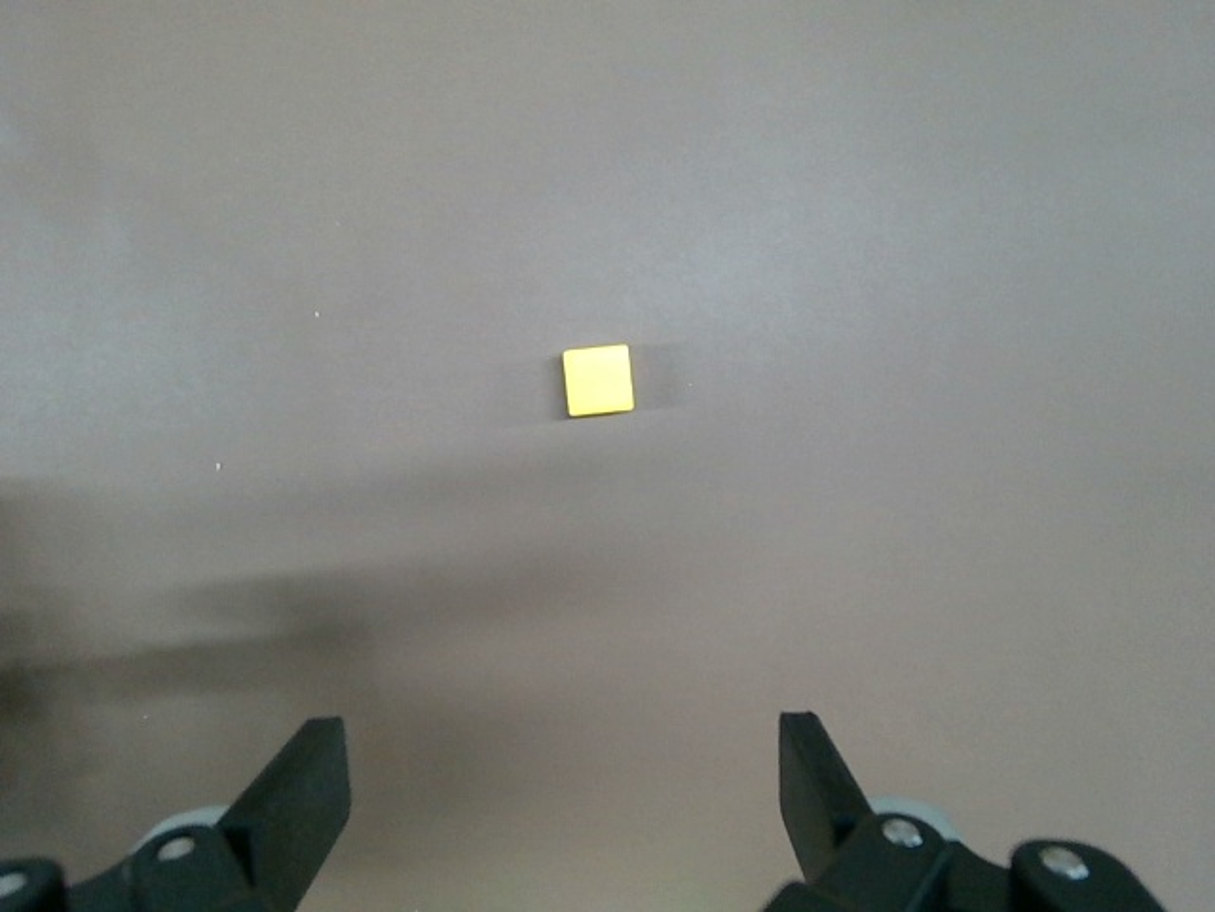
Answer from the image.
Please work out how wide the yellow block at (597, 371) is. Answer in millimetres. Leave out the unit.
50

